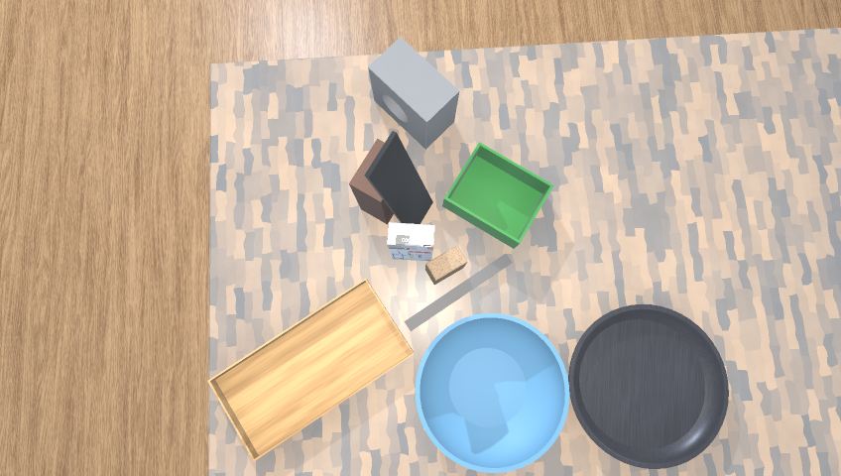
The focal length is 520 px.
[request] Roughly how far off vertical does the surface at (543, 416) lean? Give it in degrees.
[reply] 44°.
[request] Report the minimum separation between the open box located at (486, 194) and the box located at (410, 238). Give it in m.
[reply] 0.04 metres.
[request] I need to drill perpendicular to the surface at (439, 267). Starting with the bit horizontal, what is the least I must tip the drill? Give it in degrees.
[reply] 90°.
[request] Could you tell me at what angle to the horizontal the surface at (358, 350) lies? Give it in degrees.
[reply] 0°.
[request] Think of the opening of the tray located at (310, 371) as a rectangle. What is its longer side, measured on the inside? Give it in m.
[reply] 0.18 metres.
